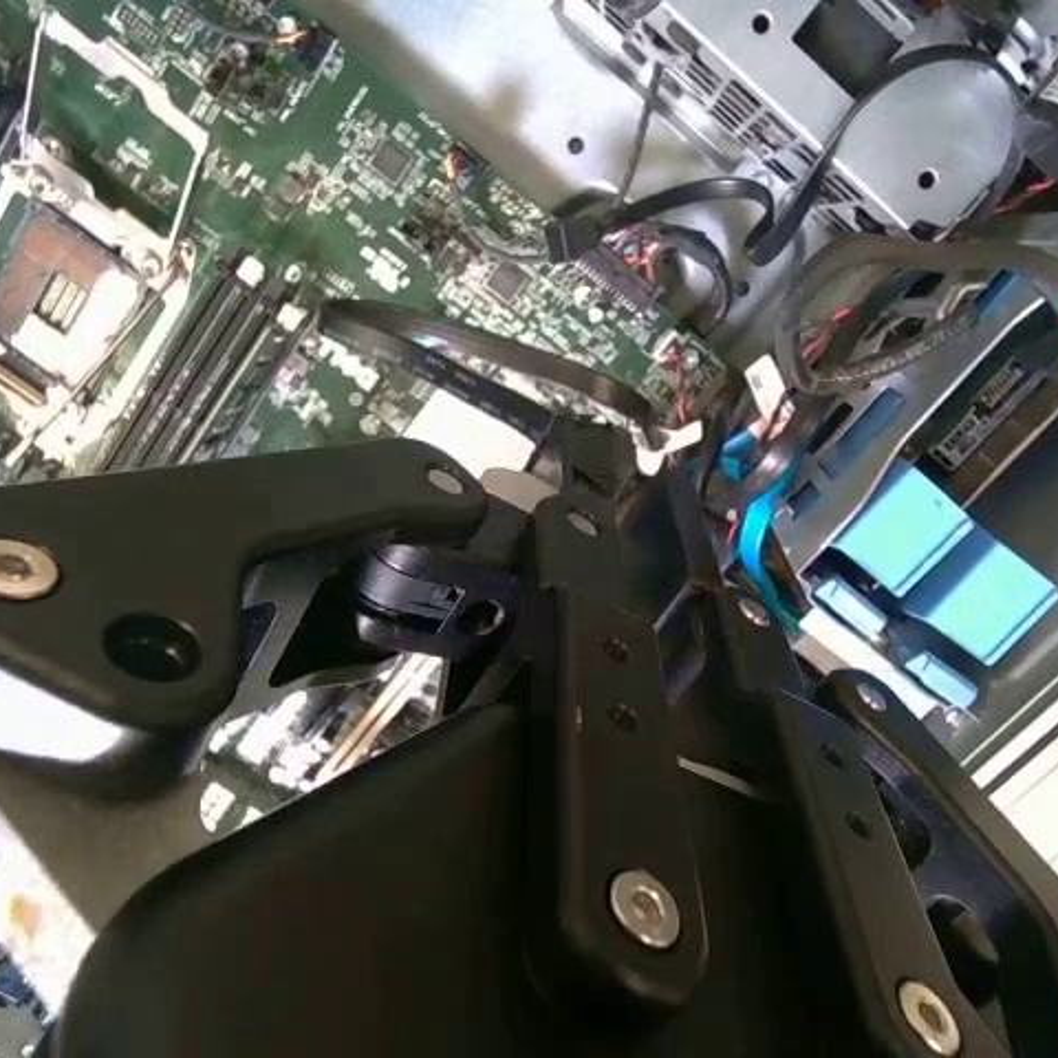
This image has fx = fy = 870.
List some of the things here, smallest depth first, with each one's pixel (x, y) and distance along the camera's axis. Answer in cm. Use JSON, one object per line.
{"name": "black cable", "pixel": [986, 210], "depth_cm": 23.6}
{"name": "black cable", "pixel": [781, 455], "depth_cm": 24.0}
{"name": "blue ribbon cable", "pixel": [759, 516], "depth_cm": 25.6}
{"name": "black cable", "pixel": [763, 250], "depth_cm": 26.0}
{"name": "black cable", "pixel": [721, 188], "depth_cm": 30.7}
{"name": "black cable", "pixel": [691, 243], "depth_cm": 31.0}
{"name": "black memory slot", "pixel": [228, 318], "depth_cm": 32.5}
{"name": "black cable", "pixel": [717, 411], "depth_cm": 33.1}

